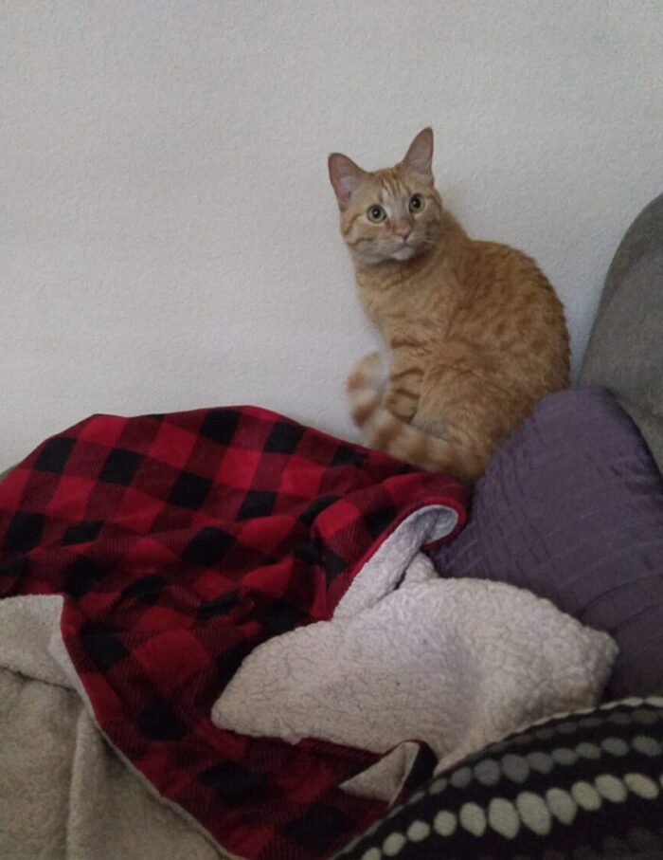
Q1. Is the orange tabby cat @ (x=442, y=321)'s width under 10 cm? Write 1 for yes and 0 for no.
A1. 0

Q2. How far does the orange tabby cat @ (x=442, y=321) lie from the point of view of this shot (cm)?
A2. 93.2 cm.

